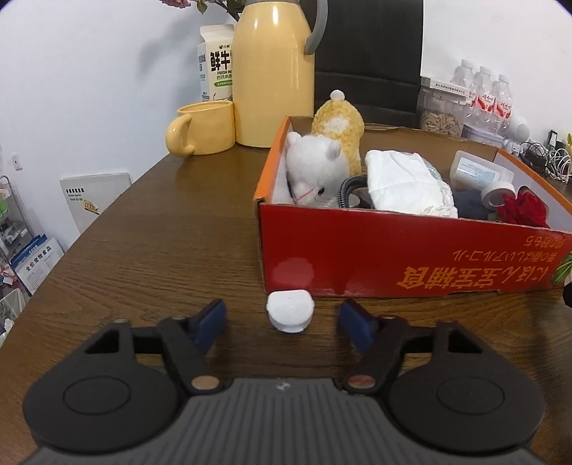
From where the picture was taken, the yellow thermos jug seen at (273, 72) is about 343 mm away.
From where the picture was taken, the white cloth seen at (404, 182) is about 203 mm away.
From where the picture was taken, the tape roll seen at (498, 191) is about 192 mm away.
From where the picture was taken, the milk carton seen at (216, 60) is about 400 mm away.
From where the picture was taken, the white plush toy seen at (315, 168) is about 204 mm away.
From where the picture was taken, the small white case seen at (291, 310) is about 153 mm away.
The nearer to the camera, of the yellow plush toy seen at (338, 125) and the spot at (211, 169), is the yellow plush toy seen at (338, 125).
The yellow mug seen at (203, 128) appears at a camera distance of 377 mm.
